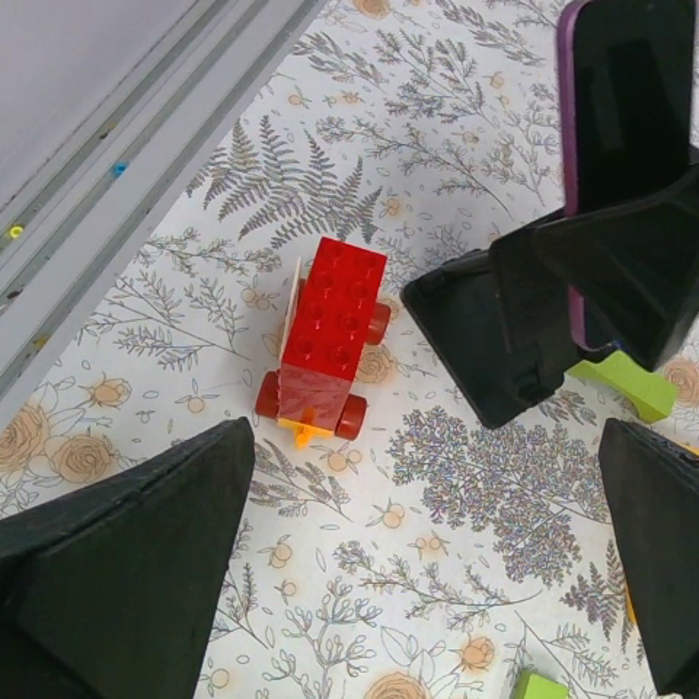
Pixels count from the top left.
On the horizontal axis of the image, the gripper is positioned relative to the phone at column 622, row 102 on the left.
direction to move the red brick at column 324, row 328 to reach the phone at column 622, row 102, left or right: right
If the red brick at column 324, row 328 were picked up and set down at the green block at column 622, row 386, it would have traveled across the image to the right.
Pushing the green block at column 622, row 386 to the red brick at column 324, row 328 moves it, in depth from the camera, closer
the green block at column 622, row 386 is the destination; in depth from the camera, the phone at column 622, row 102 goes farther
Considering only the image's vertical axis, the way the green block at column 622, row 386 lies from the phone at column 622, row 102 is down.
